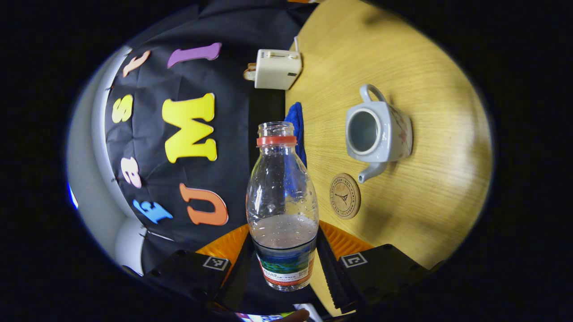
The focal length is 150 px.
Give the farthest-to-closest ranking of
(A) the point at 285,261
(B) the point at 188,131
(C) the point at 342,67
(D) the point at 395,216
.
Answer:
(B) the point at 188,131 → (C) the point at 342,67 → (D) the point at 395,216 → (A) the point at 285,261

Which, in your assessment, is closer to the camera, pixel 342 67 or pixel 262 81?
pixel 342 67

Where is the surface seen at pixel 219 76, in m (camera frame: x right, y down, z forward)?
(-0.287, -0.425, 0.457)

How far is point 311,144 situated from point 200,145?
464 mm

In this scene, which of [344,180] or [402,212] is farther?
[344,180]

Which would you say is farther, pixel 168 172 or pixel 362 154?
pixel 168 172

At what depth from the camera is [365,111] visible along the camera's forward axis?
8.3cm

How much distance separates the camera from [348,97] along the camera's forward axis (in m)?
0.187

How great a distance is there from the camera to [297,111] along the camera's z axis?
39.0cm

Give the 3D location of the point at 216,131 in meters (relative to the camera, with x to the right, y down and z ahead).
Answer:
(-0.287, -0.151, 0.524)

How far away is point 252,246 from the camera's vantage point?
10.2 centimetres

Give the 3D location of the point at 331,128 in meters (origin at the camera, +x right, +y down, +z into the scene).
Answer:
(0.086, -0.075, 0.252)

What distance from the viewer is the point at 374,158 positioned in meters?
0.082

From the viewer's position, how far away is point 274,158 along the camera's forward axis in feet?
0.300

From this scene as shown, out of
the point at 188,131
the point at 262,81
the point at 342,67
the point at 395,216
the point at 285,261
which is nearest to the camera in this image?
the point at 285,261

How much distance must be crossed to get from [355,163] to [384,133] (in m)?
0.126

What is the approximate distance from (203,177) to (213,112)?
1.075ft

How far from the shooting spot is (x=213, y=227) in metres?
0.660

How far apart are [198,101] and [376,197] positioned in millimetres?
678

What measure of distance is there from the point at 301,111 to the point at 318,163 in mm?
187

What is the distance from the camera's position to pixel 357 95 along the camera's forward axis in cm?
16.5

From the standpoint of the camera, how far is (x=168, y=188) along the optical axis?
0.576 meters

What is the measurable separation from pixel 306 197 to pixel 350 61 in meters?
0.239
